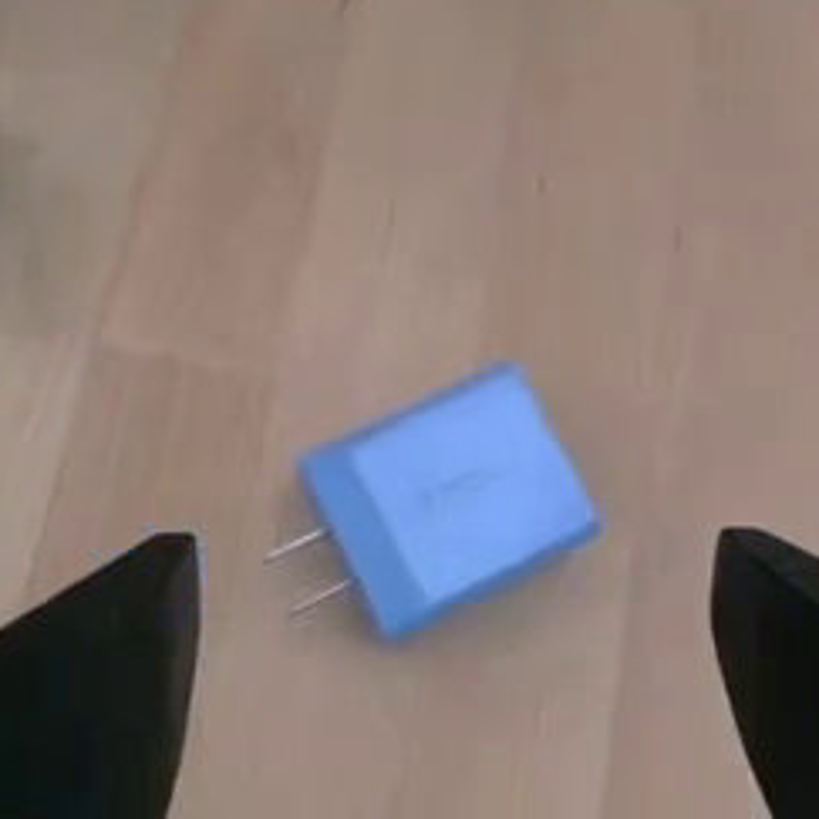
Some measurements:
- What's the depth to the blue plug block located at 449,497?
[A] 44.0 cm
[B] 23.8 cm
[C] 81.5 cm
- [B]
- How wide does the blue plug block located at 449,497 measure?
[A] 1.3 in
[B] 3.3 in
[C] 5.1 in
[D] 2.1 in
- [D]
